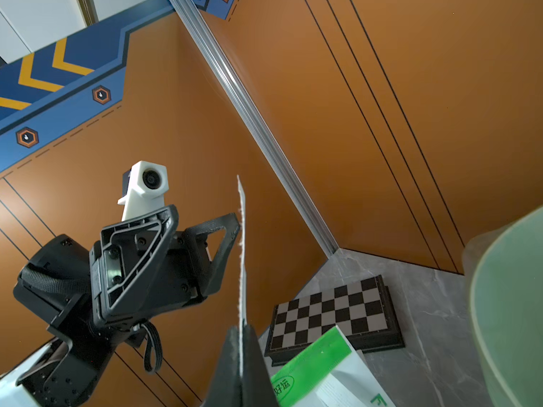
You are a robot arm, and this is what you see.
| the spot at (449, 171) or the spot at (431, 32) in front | The spot at (431, 32). |
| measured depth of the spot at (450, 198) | 513 millimetres. |
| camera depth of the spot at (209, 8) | 646 millimetres. |
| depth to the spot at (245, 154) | 780 millimetres. |
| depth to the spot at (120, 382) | 600 millimetres. |
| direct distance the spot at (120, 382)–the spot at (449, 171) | 889 millimetres. |
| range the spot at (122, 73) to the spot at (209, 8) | 294 millimetres. |
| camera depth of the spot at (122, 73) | 605 millimetres. |
